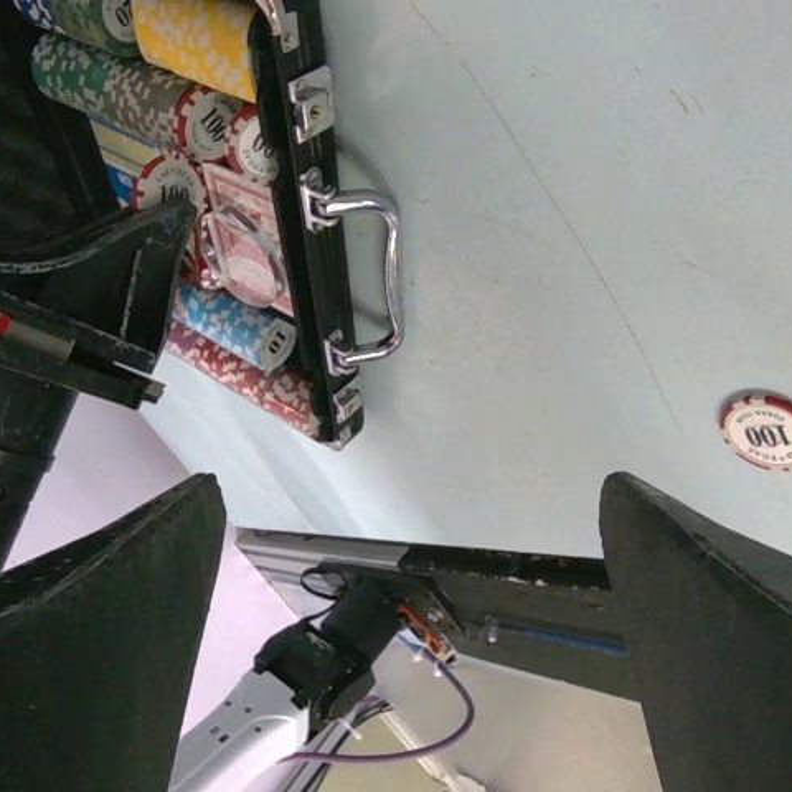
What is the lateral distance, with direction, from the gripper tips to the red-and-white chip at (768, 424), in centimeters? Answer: 15.0 centimeters right.
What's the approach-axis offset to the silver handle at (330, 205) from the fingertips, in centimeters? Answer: 20.5 centimeters along the approach axis.
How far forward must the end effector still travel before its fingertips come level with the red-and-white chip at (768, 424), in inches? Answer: 3.9 inches in the pointing direction.
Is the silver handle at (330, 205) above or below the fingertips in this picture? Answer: The silver handle at (330, 205) appears above the fingertips in the picture.
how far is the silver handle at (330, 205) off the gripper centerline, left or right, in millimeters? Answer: 38 millimeters left, more or less.
